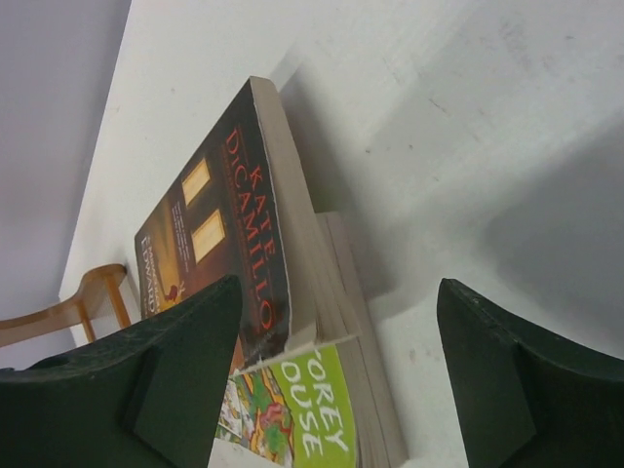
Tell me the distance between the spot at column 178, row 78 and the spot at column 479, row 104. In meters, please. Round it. 0.24m
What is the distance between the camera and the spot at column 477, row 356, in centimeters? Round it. 10cm
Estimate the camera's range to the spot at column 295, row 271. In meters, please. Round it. 0.17m
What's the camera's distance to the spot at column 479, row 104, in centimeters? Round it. 15cm
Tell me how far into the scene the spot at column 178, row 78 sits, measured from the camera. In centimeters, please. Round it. 31cm
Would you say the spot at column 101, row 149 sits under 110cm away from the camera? yes
